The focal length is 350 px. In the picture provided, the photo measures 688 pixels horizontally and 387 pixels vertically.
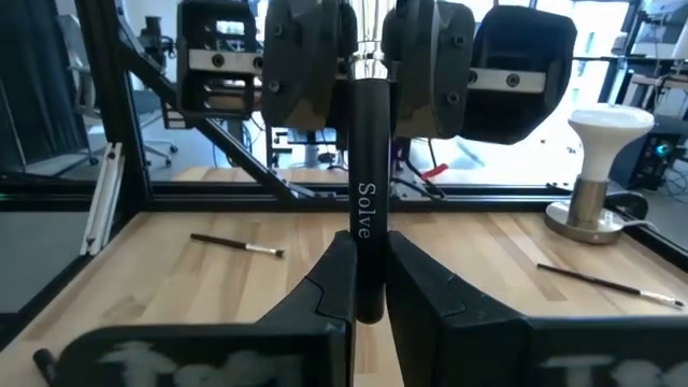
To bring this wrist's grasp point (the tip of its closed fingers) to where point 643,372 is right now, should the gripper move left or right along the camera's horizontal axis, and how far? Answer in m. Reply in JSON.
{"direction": "right", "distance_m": 0.021}

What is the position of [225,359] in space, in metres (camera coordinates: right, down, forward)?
(-0.011, 0.017, 0.034)

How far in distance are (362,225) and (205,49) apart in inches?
4.93

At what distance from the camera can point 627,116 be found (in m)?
0.44

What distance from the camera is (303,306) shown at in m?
0.06

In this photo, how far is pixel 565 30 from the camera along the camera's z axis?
0.16 metres

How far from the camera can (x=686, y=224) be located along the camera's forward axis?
2.27 meters

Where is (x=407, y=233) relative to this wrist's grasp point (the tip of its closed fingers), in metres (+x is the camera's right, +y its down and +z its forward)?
(0.082, 0.043, 0.381)

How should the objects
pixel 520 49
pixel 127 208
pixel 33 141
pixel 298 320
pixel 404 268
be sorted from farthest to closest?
pixel 33 141 > pixel 127 208 > pixel 520 49 > pixel 404 268 > pixel 298 320

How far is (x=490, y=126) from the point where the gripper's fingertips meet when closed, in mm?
106

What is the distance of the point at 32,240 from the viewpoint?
1.450ft

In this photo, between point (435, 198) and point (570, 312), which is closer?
point (570, 312)

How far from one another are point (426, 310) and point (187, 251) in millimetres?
424

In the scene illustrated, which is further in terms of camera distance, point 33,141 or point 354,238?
point 33,141

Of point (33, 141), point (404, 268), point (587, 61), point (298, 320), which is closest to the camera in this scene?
point (298, 320)

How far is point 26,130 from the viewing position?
2557 mm

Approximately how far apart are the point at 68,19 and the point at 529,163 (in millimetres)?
3947

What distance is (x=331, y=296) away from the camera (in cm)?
6.7

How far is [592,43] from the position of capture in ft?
12.80

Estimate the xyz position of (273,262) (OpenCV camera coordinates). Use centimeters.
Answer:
(-8.2, 8.8, 42.0)

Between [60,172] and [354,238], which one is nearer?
[354,238]

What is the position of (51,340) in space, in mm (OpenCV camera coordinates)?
(-256, 133, 304)

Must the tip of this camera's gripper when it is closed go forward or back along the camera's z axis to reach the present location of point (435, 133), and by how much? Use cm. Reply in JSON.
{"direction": "forward", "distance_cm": 3.2}

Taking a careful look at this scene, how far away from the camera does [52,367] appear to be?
0.913 feet

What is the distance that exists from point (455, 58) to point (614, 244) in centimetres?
48.6

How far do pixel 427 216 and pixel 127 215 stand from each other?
441mm

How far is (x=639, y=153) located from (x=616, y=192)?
9.457 ft
